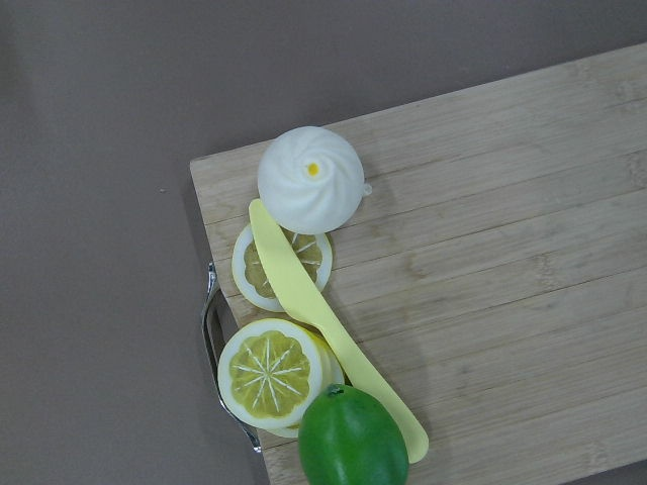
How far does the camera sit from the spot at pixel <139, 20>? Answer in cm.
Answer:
29.9 centimetres
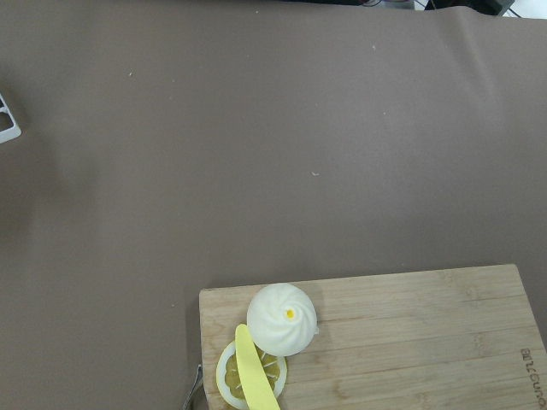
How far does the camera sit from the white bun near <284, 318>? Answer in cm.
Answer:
31.0 centimetres
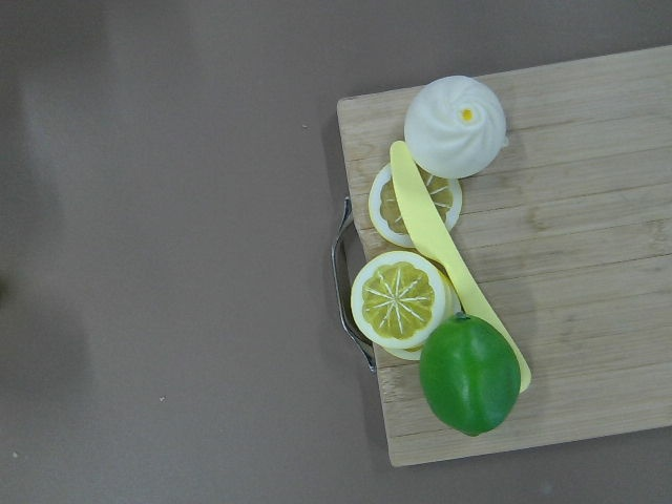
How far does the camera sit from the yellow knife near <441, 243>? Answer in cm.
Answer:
29.7 centimetres
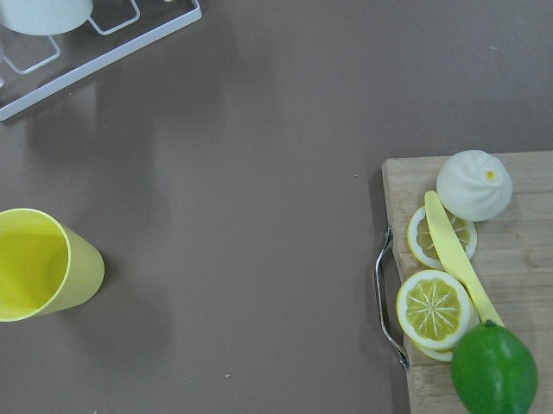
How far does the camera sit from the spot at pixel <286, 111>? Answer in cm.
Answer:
38.7 centimetres
